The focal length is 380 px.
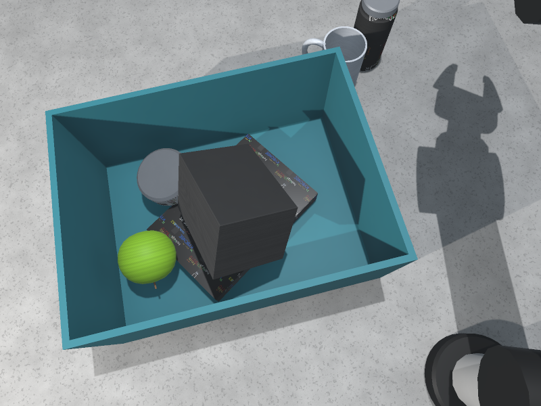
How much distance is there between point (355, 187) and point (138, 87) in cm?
43.7

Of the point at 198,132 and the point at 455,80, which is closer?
the point at 198,132

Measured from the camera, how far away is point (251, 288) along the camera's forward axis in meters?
0.59

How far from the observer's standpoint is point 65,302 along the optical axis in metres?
0.43

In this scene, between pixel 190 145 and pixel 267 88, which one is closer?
pixel 267 88

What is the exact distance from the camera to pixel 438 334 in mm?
568

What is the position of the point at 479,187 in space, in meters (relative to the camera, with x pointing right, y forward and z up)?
(0.347, 0.637, 0.025)

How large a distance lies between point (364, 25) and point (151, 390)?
0.64 meters

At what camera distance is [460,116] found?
67.9 cm

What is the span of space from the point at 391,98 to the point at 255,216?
405 mm

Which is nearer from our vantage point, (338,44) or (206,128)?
(206,128)

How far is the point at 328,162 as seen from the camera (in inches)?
25.71

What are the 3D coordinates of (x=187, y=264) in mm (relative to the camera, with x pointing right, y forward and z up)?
(-123, 571, -92)

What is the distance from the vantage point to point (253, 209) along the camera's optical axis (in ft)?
1.45

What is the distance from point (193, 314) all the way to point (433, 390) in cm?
34.7

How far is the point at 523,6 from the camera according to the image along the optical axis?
326 millimetres

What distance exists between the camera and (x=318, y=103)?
63.4cm

